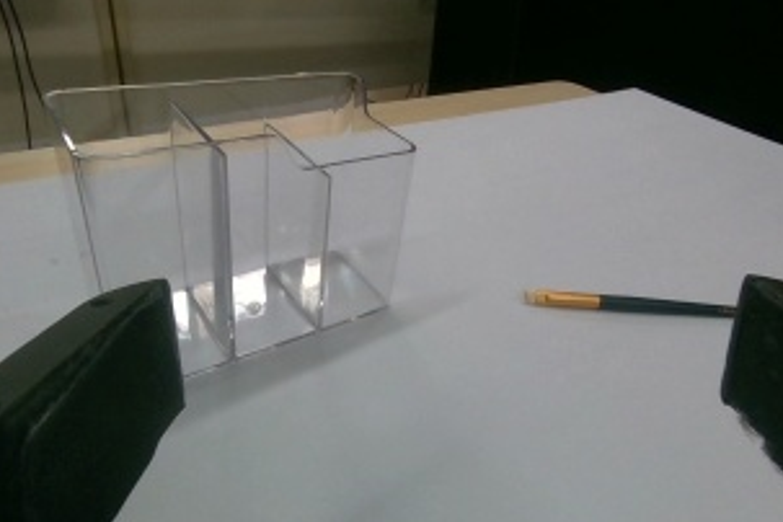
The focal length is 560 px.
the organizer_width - 0.125 m
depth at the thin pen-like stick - 0.300 m
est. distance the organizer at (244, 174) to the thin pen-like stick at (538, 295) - 0.175 m
